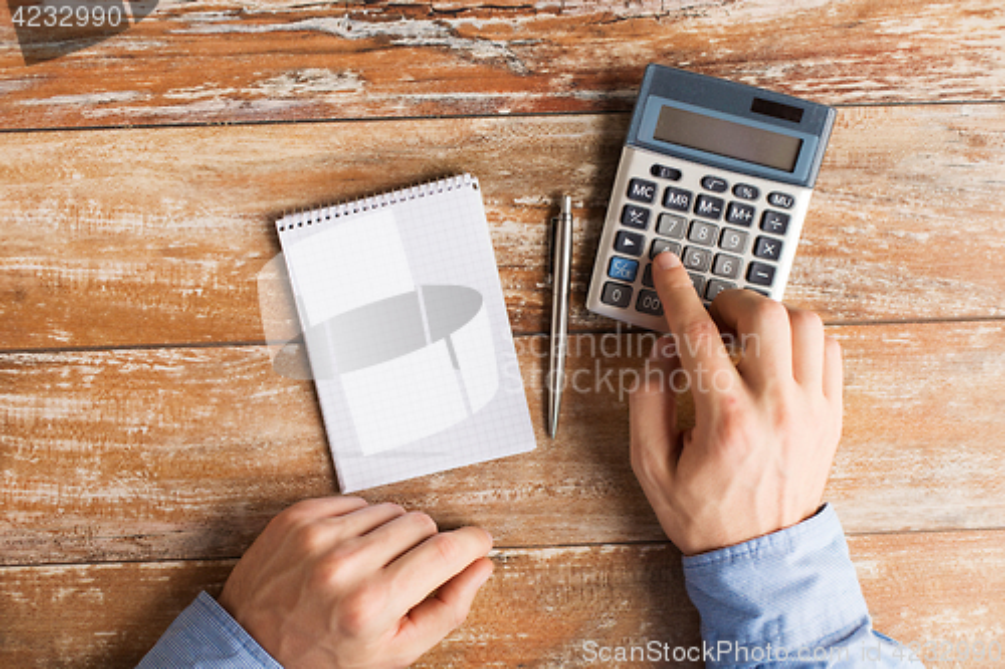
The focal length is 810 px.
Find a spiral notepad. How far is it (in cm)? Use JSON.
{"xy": [409, 332], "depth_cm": 44.4}
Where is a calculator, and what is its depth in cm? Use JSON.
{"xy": [706, 191], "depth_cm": 42.6}
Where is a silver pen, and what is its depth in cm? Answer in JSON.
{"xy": [559, 308], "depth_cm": 43.8}
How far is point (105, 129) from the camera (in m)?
0.439
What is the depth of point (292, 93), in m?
0.437
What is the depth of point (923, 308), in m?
0.450
